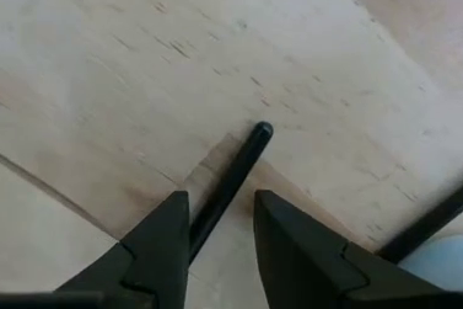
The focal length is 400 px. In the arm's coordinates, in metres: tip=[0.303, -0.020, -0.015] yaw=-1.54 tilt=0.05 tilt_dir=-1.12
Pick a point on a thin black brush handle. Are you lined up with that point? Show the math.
Thin black brush handle: at (231, 186)
Where the gripper would land: (231, 212)
Error right in the image ≈ -0.001 m
Error up in the image ≈ 0.009 m
Image right, in the arm's axes = (cos(yaw), sin(yaw)) = (cos(-1.54), sin(-1.54)) = (0.031, -1.000)
Image up, in the arm's axes = (-sin(yaw), cos(yaw)) = (1.000, 0.031)
Move = error right × image right + error up × image up = -0.001 × (0.031, -1.000) + 0.009 × (1.000, 0.031) = (0.009, 0.001) m
New position = tip + move = (0.303, -0.020) + (0.009, 0.001) = (0.312, -0.019) m
Distance to move = √(0.009² + 0.001²) = 0.009 m
Lined up (within 0.02 m)? 0.009 < 0.02, so yes
